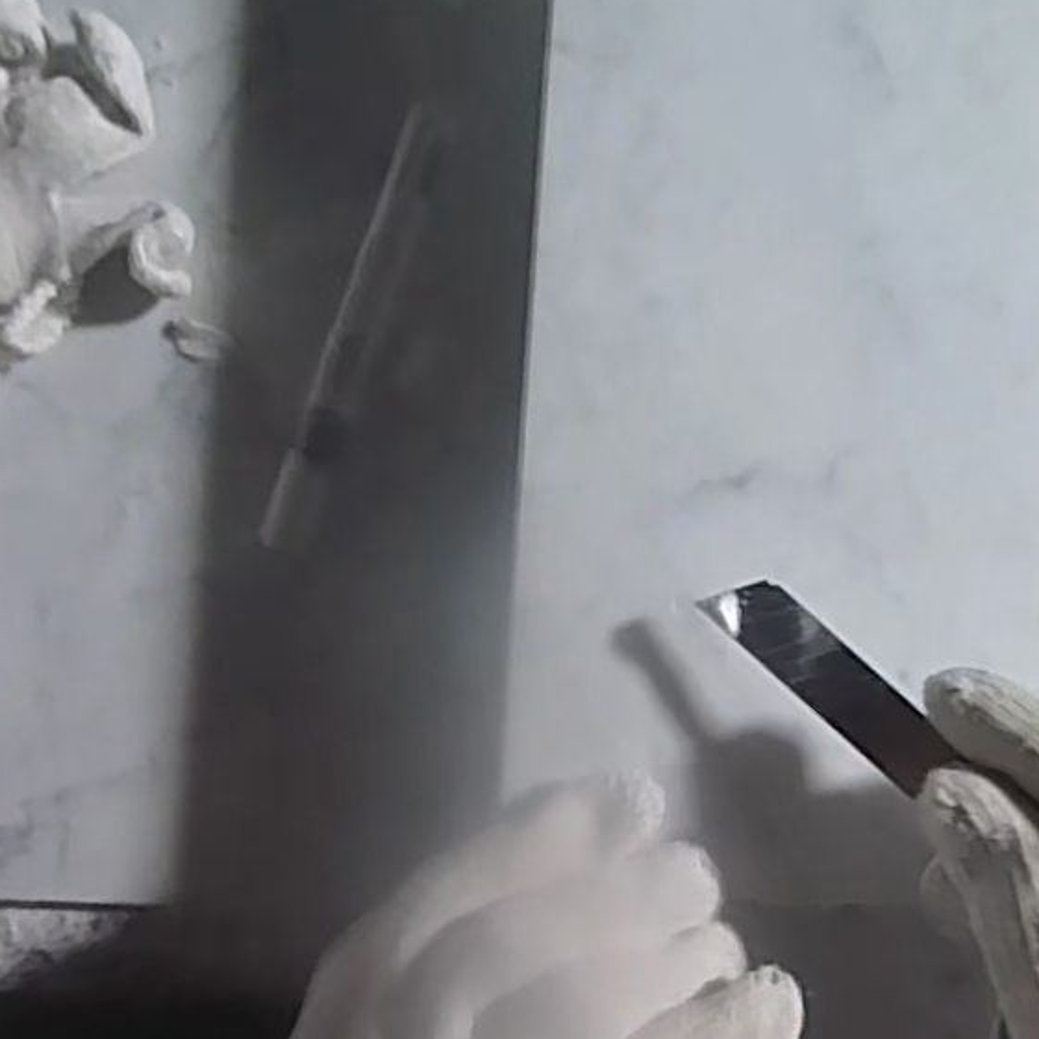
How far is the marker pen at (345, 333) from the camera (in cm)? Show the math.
Opposite edges: (435, 114), (280, 549)
Actual span across the line of sight ~ 14.4 cm
Span in the image = sqrt((435 - 280)**2 + (549 - 114)**2) = 462 px
Focal length ~ 1140 px
Distance from the camera = focal length * actual span / span in the image = 1140 * 14.4 / 462 = 35.5 cm
